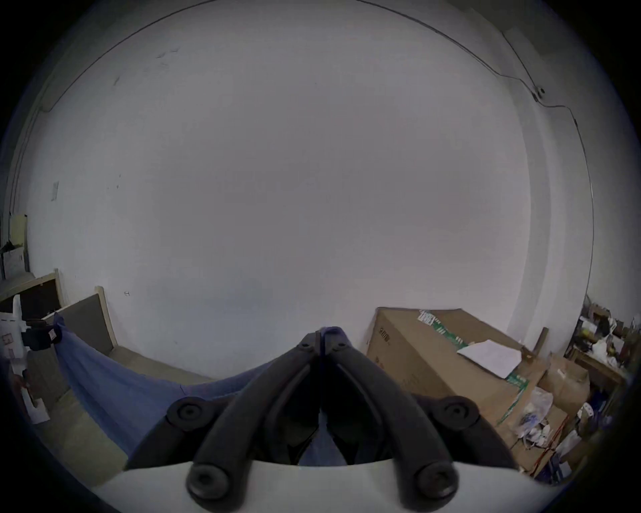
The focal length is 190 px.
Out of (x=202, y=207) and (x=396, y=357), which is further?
(x=202, y=207)

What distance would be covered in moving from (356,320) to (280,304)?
0.34m

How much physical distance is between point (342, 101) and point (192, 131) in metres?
0.66

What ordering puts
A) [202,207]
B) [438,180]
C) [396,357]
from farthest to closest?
[438,180]
[202,207]
[396,357]

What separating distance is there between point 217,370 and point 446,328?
1.08 metres

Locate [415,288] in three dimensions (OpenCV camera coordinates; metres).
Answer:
(0.445, 0.147, 0.813)

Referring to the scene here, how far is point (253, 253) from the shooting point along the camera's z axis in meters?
0.70

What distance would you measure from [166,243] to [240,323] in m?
0.48

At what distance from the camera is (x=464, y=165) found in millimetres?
731

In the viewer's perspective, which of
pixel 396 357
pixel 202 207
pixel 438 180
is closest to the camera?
pixel 396 357

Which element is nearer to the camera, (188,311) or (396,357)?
(396,357)

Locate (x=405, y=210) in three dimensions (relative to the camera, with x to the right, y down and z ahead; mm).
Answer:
(366, -199, 745)

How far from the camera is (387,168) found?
70.6 cm

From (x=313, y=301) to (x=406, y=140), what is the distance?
0.82m

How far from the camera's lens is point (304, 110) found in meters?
0.62

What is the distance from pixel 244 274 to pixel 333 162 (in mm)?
556

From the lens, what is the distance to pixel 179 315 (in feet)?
2.27

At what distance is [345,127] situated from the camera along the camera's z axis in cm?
65.7

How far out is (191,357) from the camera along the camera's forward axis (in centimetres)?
72.8

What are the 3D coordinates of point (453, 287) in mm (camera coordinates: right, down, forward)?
(702, 160, 837)

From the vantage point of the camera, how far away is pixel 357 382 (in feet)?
0.21

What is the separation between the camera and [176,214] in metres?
0.62

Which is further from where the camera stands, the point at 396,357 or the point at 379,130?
the point at 379,130
